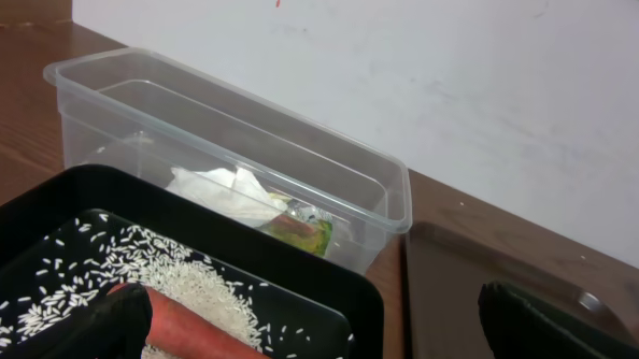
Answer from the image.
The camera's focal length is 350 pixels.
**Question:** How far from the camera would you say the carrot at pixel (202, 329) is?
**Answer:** 21.9 centimeters

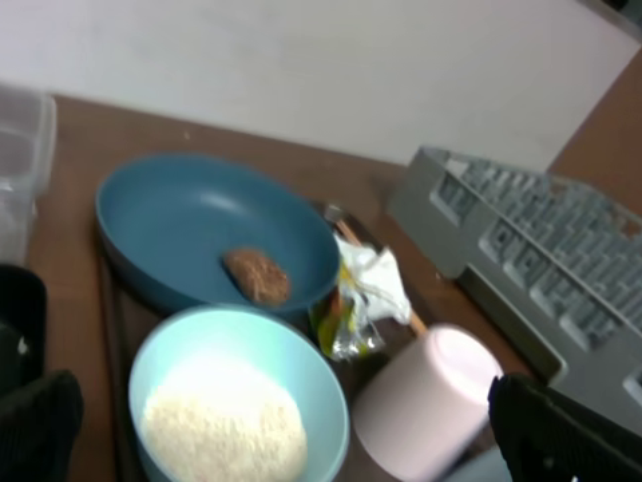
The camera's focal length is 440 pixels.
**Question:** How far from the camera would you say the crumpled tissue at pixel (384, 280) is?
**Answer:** 41.8 centimeters

